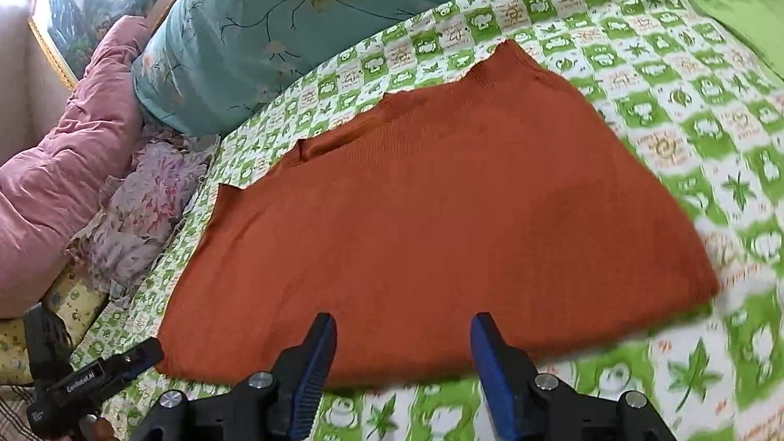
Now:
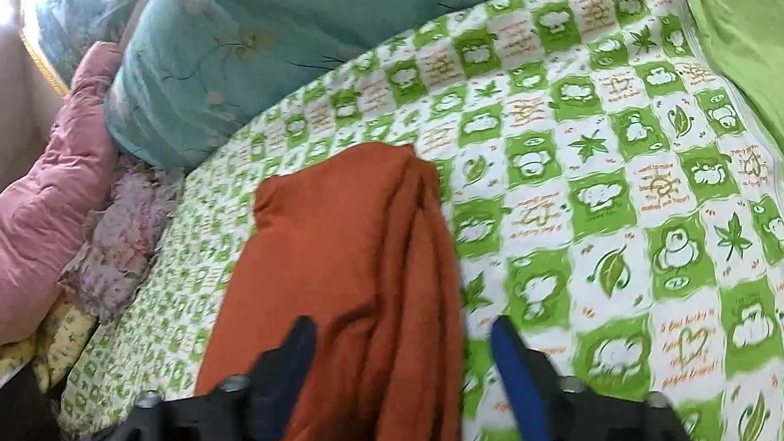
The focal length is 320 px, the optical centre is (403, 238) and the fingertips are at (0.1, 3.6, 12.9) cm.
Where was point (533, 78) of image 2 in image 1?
[582, 22]
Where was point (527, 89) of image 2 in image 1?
[581, 26]
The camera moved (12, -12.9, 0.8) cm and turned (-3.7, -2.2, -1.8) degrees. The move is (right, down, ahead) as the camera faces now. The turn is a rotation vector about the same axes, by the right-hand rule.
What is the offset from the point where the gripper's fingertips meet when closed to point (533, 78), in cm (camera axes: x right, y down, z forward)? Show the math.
Match in image 1: (582, 22)
Lens distortion: too large to triangulate
Depth ≈ 23.2 cm
Right of the camera ≈ 11.2 cm
Down from the camera ≈ -13.7 cm
Offset = (right, down, depth) - fingertips = (11.2, -13.7, 23.2) - (0.1, 3.6, 12.9) = (11.1, -17.3, 10.3) cm
Would the fingertips close on that exact spot? no
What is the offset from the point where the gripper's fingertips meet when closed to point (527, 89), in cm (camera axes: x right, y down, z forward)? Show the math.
Match in image 1: (581, 26)
Lens distortion: too large to triangulate
Depth ≈ 23.1 cm
Right of the camera ≈ 10.4 cm
Down from the camera ≈ -12.4 cm
Offset = (right, down, depth) - fingertips = (10.4, -12.4, 23.1) - (0.1, 3.6, 12.9) = (10.3, -16.0, 10.2) cm
Would the fingertips close on that exact spot? no
